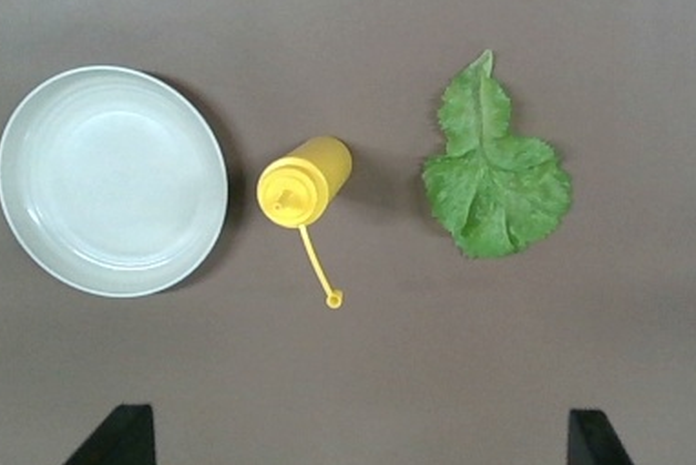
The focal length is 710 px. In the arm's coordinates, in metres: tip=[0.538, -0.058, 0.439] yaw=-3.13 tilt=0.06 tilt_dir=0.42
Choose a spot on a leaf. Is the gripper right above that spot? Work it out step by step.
Leaf: at (496, 188)
Where the gripper would land: (425, 169)
Gap right in the image: about 0.058 m
Gap up in the image: about -0.017 m
Image right, in the arm's axes = (cos(yaw), sin(yaw)) = (cos(-3.13), sin(-3.13)) = (-1.000, -0.012)
Image up, in the arm's axes = (-sin(yaw), cos(yaw)) = (0.012, -1.000)
Move = gap right * image right + gap up * image up = 0.058 * (-1.000, -0.012) + (-0.017) * (0.012, -1.000) = (-0.058, 0.016) m
New position = tip + move = (0.538, -0.058) + (-0.058, 0.016) = (0.480, -0.042) m
Distance to move = sqrt((-0.058)^2 + 0.016^2) = 0.060 m
Lined up (within 0.02 m)? 0.060 >= 0.02, so no
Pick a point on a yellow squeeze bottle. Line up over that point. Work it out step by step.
Yellow squeeze bottle: at (297, 185)
Where the gripper would land: (425, 169)
Gap right in the image: about -0.077 m
Gap up in the image: about 0.010 m (as if seen from straight overhead; perspective puts the point's pixel below the landing spot)
Image right, in the arm's axes = (cos(yaw), sin(yaw)) = (cos(-3.13), sin(-3.13)) = (-1.000, -0.012)
Image up, in the arm's axes = (-sin(yaw), cos(yaw)) = (0.012, -1.000)
Move = gap right * image right + gap up * image up = -0.077 * (-1.000, -0.012) + 0.010 * (0.012, -1.000) = (0.077, -0.009) m
New position = tip + move = (0.538, -0.058) + (0.077, -0.009) = (0.615, -0.067) m
Distance to move = sqrt(0.077^2 + (-0.009)^2) = 0.078 m
Already lined up (within 0.02 m)? 0.078 >= 0.02, so no
